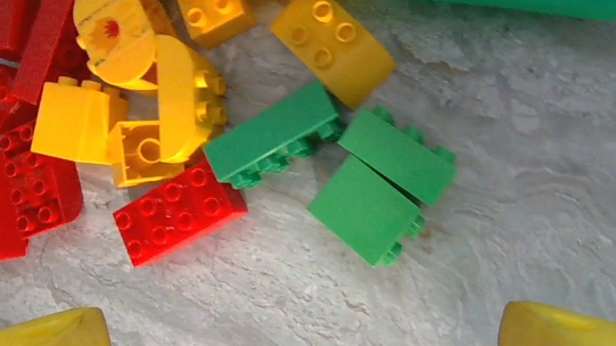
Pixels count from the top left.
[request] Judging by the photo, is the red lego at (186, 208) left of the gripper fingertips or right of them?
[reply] Left
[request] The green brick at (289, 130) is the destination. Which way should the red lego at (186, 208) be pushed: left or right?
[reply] Right
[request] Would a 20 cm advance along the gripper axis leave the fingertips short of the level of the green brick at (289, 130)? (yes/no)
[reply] No
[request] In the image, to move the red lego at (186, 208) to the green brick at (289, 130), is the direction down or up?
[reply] Up
